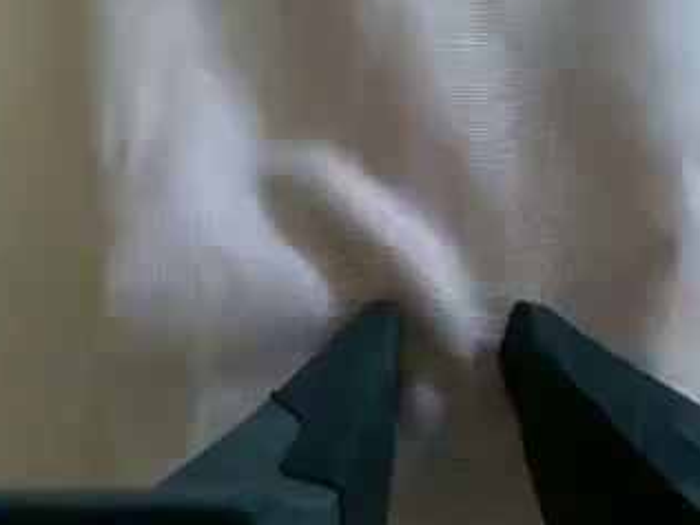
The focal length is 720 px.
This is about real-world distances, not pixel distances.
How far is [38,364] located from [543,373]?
0.225ft

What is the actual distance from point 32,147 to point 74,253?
1.7 centimetres

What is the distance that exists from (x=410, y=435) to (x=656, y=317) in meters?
0.04

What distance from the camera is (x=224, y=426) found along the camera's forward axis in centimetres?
10.3

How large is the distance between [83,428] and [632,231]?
0.08 m

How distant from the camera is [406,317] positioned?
103 millimetres

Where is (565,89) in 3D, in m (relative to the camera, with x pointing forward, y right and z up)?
(0.103, 0.032, 0.026)

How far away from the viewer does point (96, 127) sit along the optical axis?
105 millimetres

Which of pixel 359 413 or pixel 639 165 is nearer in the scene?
pixel 359 413

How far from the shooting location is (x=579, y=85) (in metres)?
0.10

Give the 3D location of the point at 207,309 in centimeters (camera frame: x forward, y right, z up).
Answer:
(10.1, -2.0, -0.6)

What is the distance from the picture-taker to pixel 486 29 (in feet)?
0.34

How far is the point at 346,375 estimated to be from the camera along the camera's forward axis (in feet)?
0.27

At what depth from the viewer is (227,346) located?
0.338 ft

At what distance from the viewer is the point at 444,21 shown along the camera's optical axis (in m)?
0.10

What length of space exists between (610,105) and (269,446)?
6.9 cm

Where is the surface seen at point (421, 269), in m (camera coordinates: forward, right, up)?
(0.103, 0.010, -0.001)

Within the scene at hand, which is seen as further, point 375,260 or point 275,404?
point 375,260

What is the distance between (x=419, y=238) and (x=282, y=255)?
2.0 centimetres

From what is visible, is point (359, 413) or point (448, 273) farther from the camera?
point (448, 273)

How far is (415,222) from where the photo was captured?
0.342 feet
